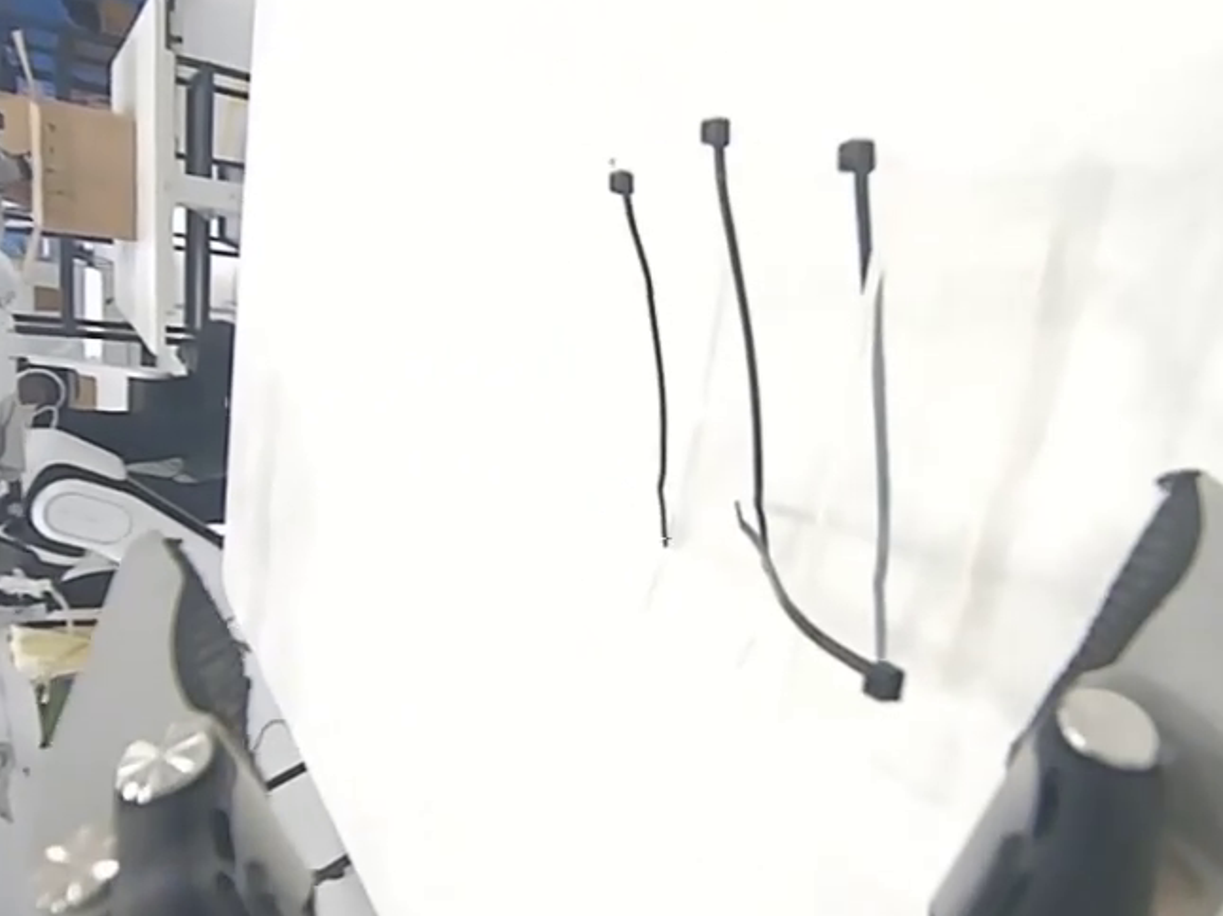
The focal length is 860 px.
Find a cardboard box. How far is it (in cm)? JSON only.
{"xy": [84, 165], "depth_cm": 158.8}
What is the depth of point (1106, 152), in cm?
14.0
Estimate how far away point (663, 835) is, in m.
0.237
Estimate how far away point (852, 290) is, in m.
0.183
